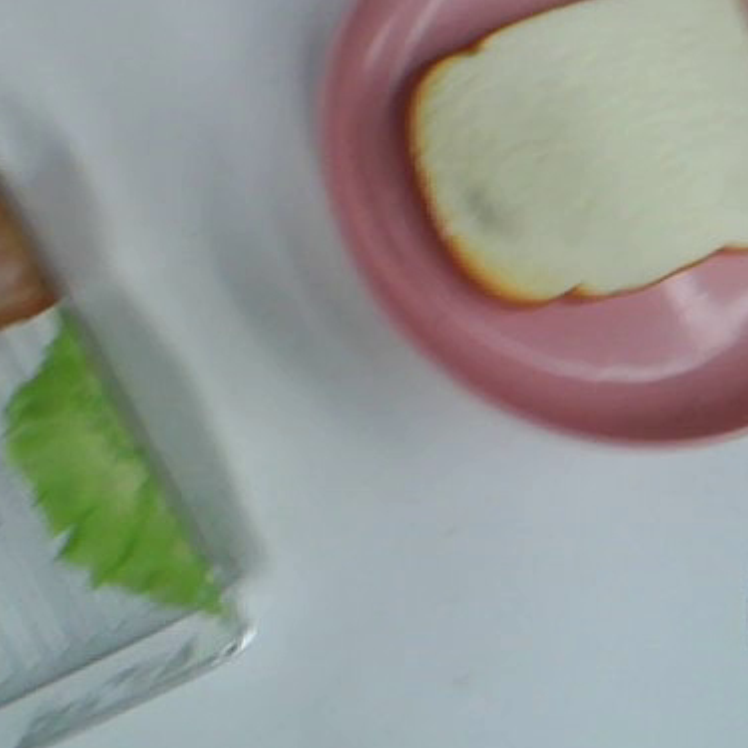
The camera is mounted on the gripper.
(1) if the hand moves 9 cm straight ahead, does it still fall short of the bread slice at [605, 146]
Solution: Yes
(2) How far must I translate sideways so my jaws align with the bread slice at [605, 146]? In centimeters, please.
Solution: 8.2 cm to the right
